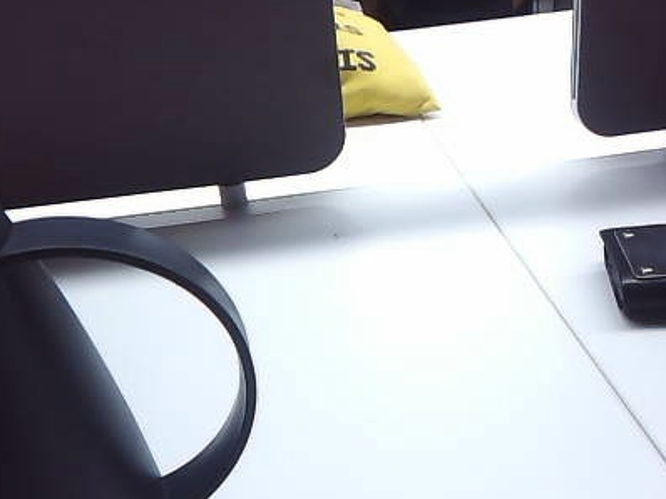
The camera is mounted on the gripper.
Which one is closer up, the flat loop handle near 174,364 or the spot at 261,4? the flat loop handle near 174,364
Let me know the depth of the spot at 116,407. 266 mm
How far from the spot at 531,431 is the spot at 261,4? 386 mm
